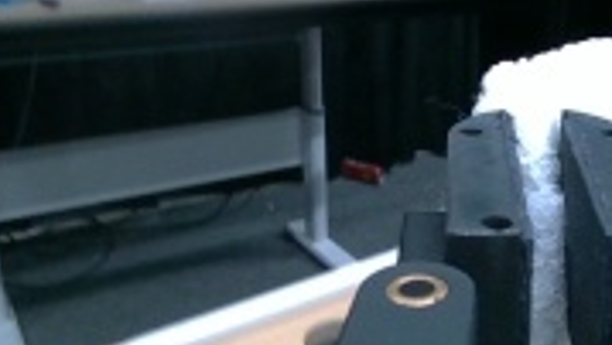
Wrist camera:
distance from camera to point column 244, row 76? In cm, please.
Depth: 216.0 centimeters.
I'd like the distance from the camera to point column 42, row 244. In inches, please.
Estimated at 83.5 inches.
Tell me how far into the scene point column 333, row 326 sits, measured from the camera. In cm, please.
Roughly 56.7 centimeters from the viewpoint.
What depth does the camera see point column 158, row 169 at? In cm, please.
Estimated at 182.6 centimeters.
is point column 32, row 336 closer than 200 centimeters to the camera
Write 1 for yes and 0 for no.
1
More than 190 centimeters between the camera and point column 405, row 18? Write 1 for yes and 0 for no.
0
